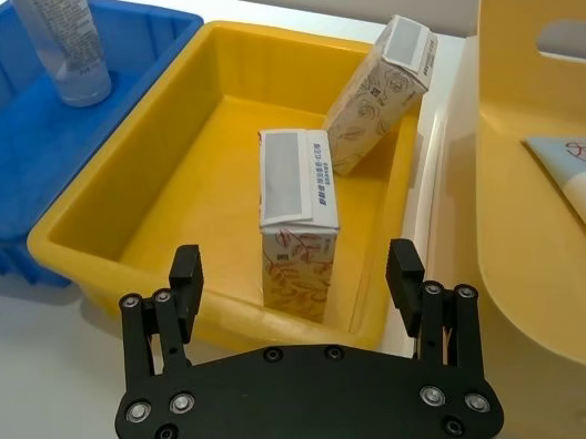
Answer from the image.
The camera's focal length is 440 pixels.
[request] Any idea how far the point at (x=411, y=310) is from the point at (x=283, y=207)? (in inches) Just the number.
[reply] 2.6
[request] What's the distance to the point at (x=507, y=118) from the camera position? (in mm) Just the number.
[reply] 389
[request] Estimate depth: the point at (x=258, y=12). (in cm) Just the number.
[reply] 46.6
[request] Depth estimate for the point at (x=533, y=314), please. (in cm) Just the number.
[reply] 28.0
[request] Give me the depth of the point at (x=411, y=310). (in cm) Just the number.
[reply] 15.2
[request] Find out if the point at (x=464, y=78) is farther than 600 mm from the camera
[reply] No
